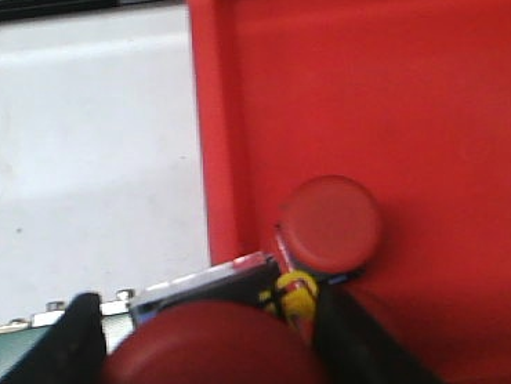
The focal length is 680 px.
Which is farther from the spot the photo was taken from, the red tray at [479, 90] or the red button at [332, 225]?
That's the red tray.
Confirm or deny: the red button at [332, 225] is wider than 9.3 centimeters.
Nope
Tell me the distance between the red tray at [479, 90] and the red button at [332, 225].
Close to 5.6 inches.
